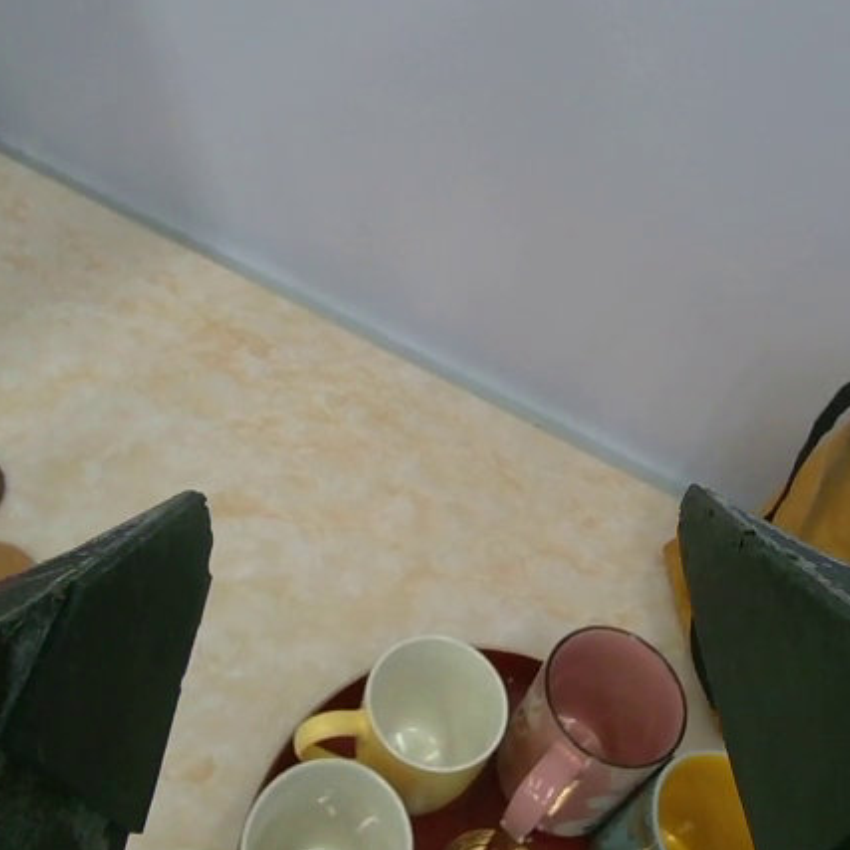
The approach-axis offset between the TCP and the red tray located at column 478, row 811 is forty millimetres.
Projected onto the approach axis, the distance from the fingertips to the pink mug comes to ninety-two millimetres.
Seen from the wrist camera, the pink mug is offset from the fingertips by ninety-three millimetres right.
